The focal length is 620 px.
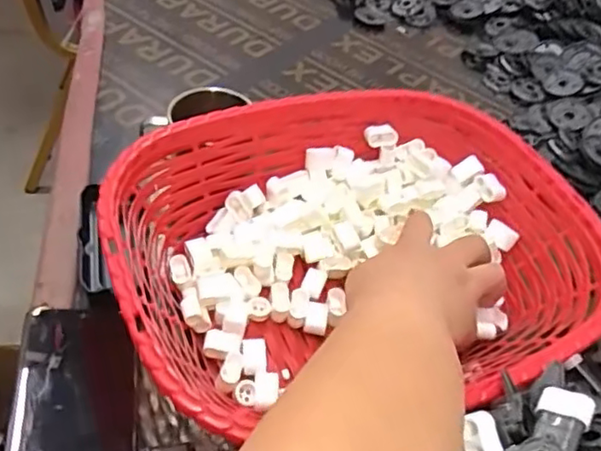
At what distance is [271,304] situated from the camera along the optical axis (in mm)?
461

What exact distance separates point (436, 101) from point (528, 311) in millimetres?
194

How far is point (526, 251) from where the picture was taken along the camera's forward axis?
51.1cm

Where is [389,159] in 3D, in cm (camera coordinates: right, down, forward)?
(7.6, -5.7, 54.5)

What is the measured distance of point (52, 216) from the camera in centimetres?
49.4

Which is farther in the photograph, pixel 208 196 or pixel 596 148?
pixel 596 148

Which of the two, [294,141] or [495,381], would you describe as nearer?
[495,381]

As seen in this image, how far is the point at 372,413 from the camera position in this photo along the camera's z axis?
0.247 metres

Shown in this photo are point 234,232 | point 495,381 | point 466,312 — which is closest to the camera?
point 495,381

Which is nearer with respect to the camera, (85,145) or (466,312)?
(466,312)

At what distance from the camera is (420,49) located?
2.584ft

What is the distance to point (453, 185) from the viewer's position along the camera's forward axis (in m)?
0.545

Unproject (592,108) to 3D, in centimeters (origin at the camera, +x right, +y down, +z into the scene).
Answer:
(31.9, -12.7, 70.7)

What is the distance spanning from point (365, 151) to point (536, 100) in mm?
305

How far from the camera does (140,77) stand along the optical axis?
65.5 cm

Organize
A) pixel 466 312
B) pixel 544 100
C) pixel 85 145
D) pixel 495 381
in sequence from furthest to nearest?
pixel 544 100 > pixel 85 145 > pixel 466 312 > pixel 495 381

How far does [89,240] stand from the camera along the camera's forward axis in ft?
1.569

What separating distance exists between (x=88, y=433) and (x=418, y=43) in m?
0.615

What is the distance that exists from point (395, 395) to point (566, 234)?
0.287 metres

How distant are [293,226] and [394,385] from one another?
0.240m

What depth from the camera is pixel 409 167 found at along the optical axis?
1.786 ft

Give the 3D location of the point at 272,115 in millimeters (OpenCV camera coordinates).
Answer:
(-23, -88, 502)

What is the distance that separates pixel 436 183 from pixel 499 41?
1.247ft
